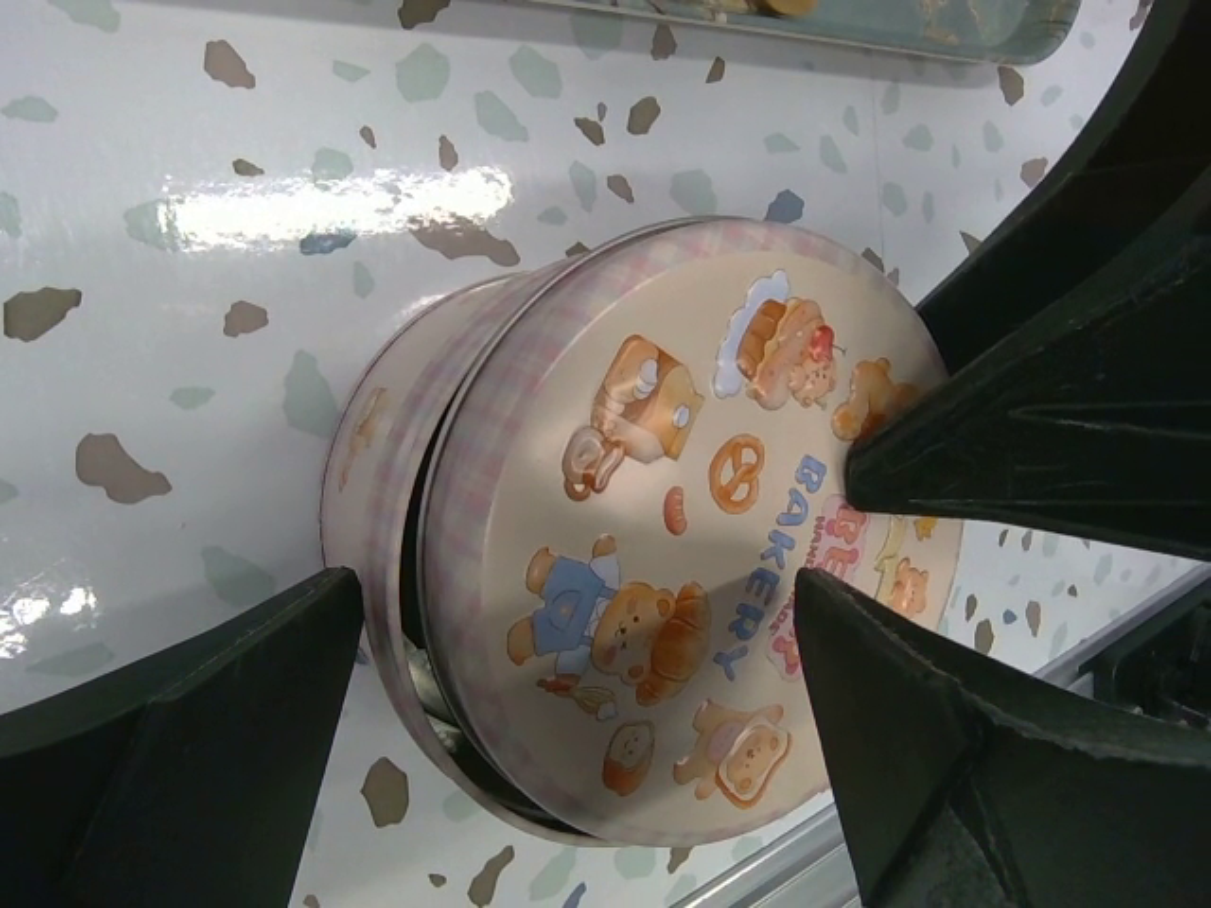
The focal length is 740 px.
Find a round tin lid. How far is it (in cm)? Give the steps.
Position in the image: (636, 487)
Edges: (513, 782), (866, 265)
Size in pixels = √((866 - 513)² + (782 - 265)²) = 626 px
Actual size ≈ 12.4 cm
Depth = focal length · actual size / size in pixels = 740 · 12.4 / 626 = 14.7 cm
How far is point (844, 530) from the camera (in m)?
0.164
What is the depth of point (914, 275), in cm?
28.8
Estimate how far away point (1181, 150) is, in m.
0.150
